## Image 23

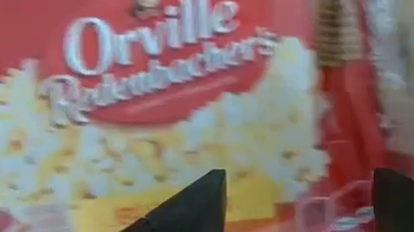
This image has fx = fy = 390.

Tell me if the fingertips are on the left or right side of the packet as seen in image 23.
right
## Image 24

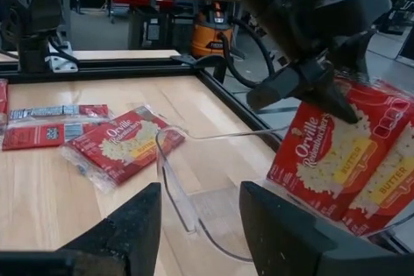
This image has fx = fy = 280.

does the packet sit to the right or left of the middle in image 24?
left
